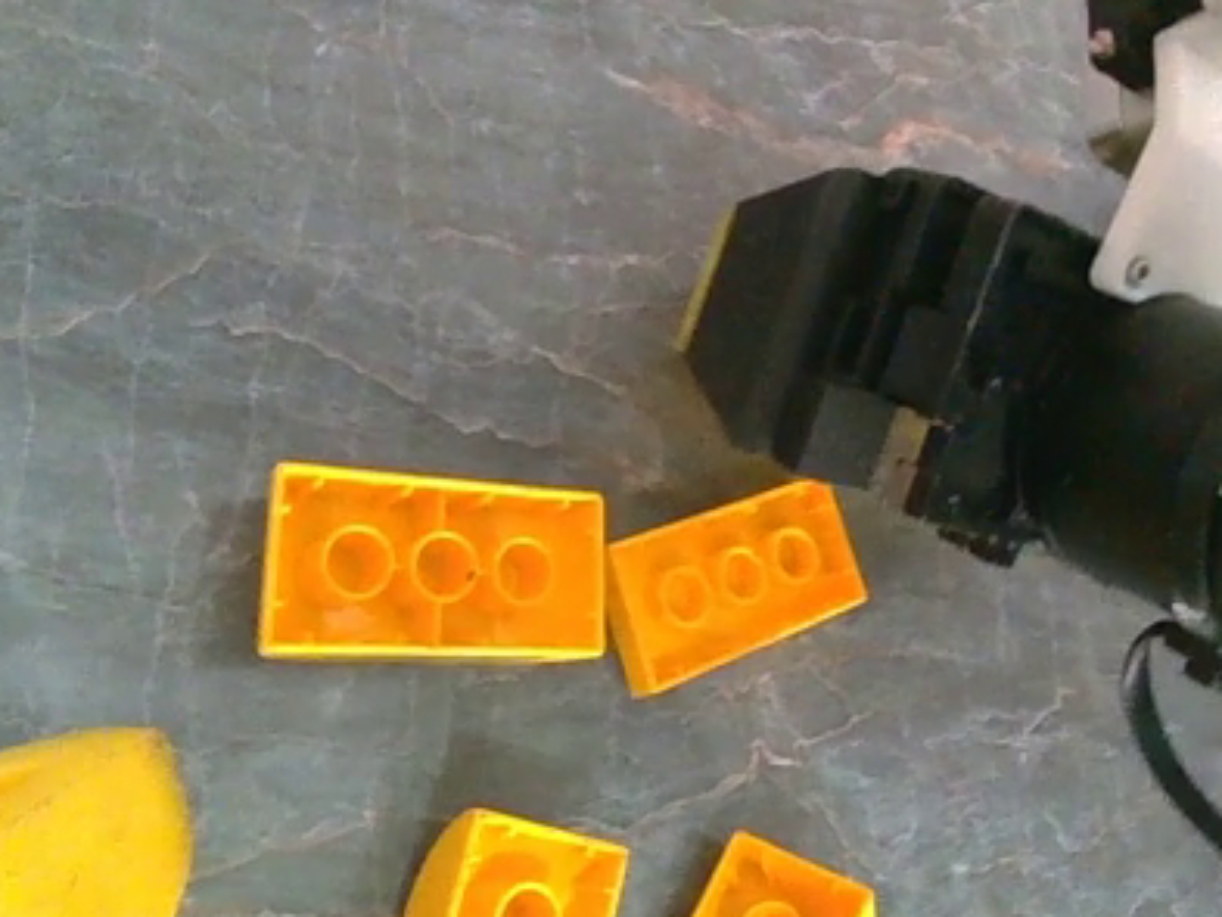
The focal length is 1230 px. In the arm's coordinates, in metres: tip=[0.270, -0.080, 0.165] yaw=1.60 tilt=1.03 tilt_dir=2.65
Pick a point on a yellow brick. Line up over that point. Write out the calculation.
Yellow brick: pixel (384, 564)
Where the gripper would land: (206, 811)
Error right in the picture ≈ 0.018 m
Error up in the picture ≈ 0.041 m
Picture right, in the arm's axes = (cos(yaw), sin(yaw)) = (cos(1.60), sin(1.60)) = (-0.029, 1.000)
Picture up, in the arm's axes = (-sin(yaw), cos(yaw)) = (-1.000, -0.029)
Move = error right × picture right + error up × picture up = 0.018 × (-0.029, 1.000) + 0.041 × (-1.000, -0.029) = (-0.042, 0.017) m
Target = tip + move = (0.270, -0.080) + (-0.042, 0.017) = (0.228, -0.063) m
Length of the move = √((-0.042)² + 0.017²) = 0.045 m
Lined up before moving (within 0.02 m)? 0.045 ≥ 0.02, so no
